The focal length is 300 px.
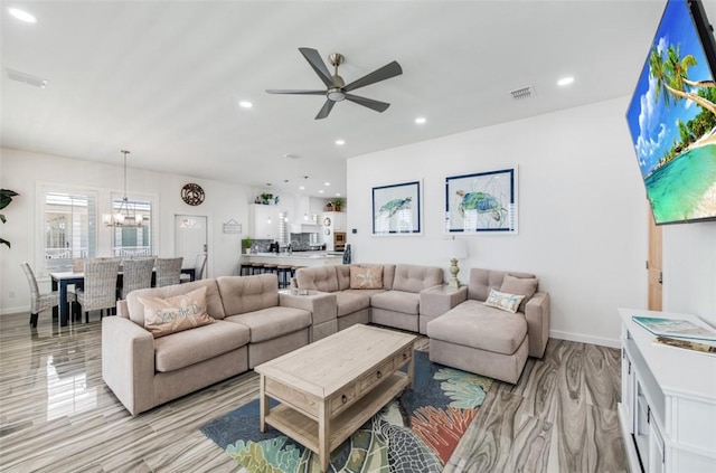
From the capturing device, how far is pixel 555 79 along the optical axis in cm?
305

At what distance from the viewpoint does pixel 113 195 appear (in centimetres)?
642

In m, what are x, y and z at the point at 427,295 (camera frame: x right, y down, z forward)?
(0.91, 0.77, 3.92)

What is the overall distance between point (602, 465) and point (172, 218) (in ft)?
27.2

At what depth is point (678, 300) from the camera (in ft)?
7.04

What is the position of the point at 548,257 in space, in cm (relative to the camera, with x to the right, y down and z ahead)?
(245, 27, 387)

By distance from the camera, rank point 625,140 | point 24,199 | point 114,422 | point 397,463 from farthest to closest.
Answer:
point 24,199, point 625,140, point 114,422, point 397,463

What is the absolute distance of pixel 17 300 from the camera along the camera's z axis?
17.5 ft

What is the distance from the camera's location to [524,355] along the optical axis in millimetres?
2879

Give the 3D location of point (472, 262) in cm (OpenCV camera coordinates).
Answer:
(170, 38, 448)

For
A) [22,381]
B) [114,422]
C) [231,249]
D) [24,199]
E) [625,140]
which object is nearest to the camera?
[114,422]

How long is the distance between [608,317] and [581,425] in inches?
79.1

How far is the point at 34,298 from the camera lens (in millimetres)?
4355

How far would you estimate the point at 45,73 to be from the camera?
114 inches

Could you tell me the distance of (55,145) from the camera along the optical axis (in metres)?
5.12

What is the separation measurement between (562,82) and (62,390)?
5.51 meters

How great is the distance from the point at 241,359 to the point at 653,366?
287cm

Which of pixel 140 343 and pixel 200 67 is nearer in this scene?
pixel 140 343

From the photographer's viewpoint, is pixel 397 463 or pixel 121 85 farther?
pixel 121 85

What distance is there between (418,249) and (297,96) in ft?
9.82

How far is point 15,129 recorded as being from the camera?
4.34m

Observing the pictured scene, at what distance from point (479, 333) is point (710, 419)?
73.0 inches

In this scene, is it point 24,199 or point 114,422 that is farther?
point 24,199
